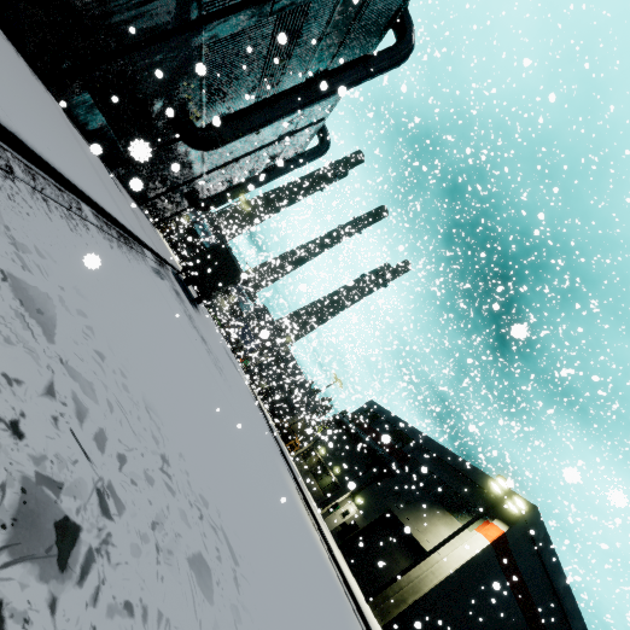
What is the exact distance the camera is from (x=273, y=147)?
31.5 m

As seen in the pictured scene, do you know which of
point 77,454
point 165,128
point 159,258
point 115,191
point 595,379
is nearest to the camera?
point 77,454

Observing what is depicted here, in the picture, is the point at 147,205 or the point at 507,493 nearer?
the point at 507,493

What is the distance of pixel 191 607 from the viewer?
2.54m

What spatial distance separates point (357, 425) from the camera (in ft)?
130

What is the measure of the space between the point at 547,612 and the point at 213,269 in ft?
98.4

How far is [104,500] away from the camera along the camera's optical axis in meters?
2.32

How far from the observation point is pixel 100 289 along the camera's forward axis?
208 inches

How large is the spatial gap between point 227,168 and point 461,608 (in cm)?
3194

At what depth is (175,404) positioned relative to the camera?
554 cm

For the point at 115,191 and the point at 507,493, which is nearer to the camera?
the point at 115,191

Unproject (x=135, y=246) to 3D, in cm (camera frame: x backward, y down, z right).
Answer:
(-1216, -205, -553)

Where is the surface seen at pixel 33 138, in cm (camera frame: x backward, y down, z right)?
(-516, -223, -361)

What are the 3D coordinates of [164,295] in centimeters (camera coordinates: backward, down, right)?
(-1309, -61, -505)

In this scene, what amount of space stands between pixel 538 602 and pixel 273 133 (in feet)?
113

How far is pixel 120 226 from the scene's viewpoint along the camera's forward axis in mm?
10352

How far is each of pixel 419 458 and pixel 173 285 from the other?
22.9 meters

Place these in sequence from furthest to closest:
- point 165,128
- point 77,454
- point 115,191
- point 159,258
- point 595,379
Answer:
point 159,258 → point 165,128 → point 115,191 → point 595,379 → point 77,454

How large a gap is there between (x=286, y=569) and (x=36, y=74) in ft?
45.4

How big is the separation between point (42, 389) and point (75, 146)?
9.80m

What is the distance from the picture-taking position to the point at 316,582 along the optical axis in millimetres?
8814

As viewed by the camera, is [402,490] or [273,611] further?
[402,490]

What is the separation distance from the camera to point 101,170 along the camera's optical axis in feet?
45.2
